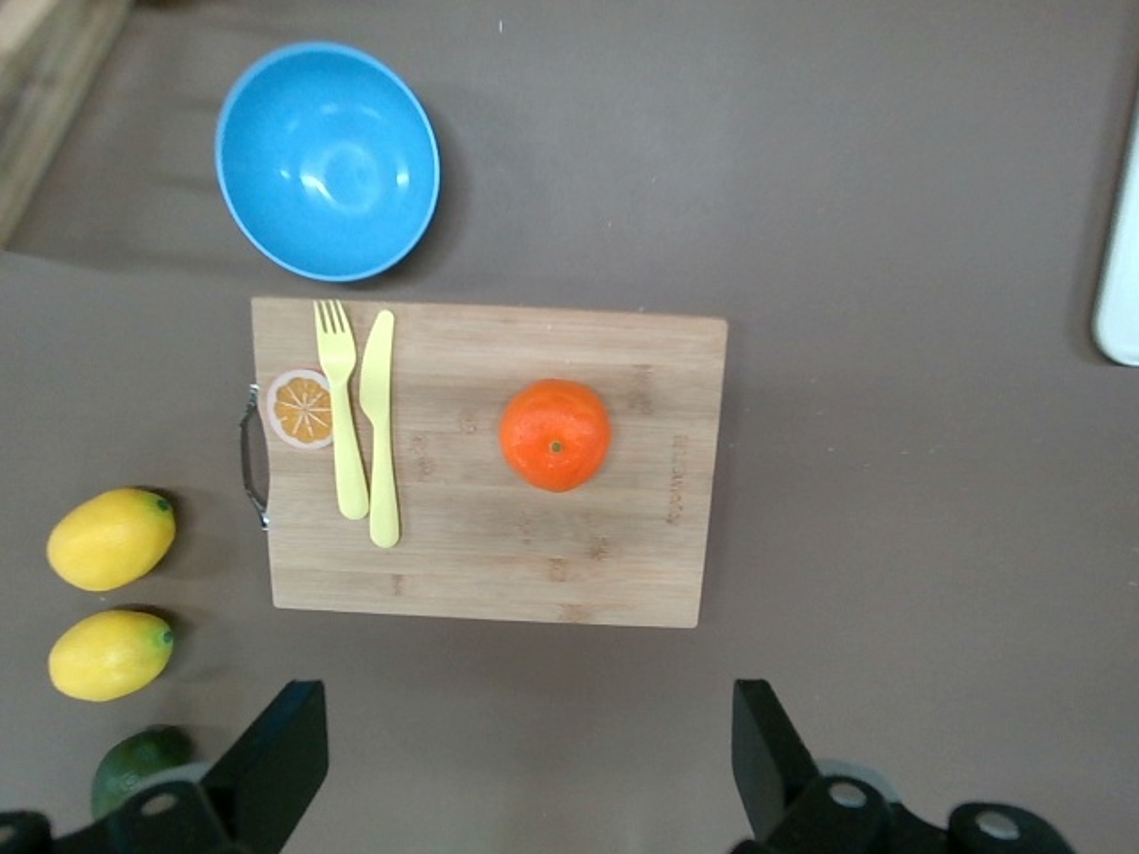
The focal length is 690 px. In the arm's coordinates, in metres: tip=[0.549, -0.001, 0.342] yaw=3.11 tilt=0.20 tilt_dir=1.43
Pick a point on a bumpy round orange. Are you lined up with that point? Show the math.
Bumpy round orange: at (556, 431)
Where the gripper would land: (567, 405)
Offset right in the image ≈ -0.008 m
Offset up in the image ≈ -0.015 m
Image right, in the arm's axes = (cos(yaw), sin(yaw)) = (cos(3.11), sin(3.11)) = (-1.000, 0.032)
Image up, in the arm's axes = (-sin(yaw), cos(yaw)) = (-0.032, -1.000)
Move = offset right · image right + offset up · image up = -0.008 · (-1.000, 0.032) + (-0.015) · (-0.032, -1.000) = (0.008, 0.015) m
New position = tip + move = (0.549, -0.001) + (0.008, 0.015) = (0.557, 0.014) m
Distance to move = √(0.008² + 0.015²) = 0.017 m
Lined up (within 0.02 m)? 0.017 < 0.02, so yes
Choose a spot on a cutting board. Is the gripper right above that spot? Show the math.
Cutting board: at (607, 552)
Where the gripper would land: (567, 405)
Offset right in the image ≈ 0.025 m
Offset up in the image ≈ -0.127 m
Image right, in the arm's axes = (cos(yaw), sin(yaw)) = (cos(3.11), sin(3.11)) = (-1.000, 0.032)
Image up, in the arm's axes = (-sin(yaw), cos(yaw)) = (-0.032, -1.000)
Move = offset right · image right + offset up · image up = 0.025 · (-1.000, 0.032) + (-0.127) · (-0.032, -1.000) = (-0.021, 0.128) m
New position = tip + move = (0.549, -0.001) + (-0.021, 0.128) = (0.528, 0.127) m
Distance to move = √((-0.021)² + 0.128²) = 0.130 m
Lined up (within 0.02 m)? 0.130 ≥ 0.02, so no
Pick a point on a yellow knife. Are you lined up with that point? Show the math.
Yellow knife: at (378, 354)
Where the gripper would land: (567, 405)
Offset right in the image ≈ -0.134 m
Offset up in the image ≈ 0.027 m
Image right, in the arm's axes = (cos(yaw), sin(yaw)) = (cos(3.11), sin(3.11)) = (-1.000, 0.032)
Image up, in the arm's axes = (-sin(yaw), cos(yaw)) = (-0.032, -1.000)
Move = offset right · image right + offset up · image up = -0.134 · (-1.000, 0.032) + 0.027 · (-0.032, -1.000) = (0.133, -0.031) m
New position = tip + move = (0.549, -0.001) + (0.133, -0.031) = (0.682, -0.032) m
Distance to move = √(0.133² + (-0.031)²) = 0.137 m
Lined up (within 0.02 m)? 0.137 ≥ 0.02, so no
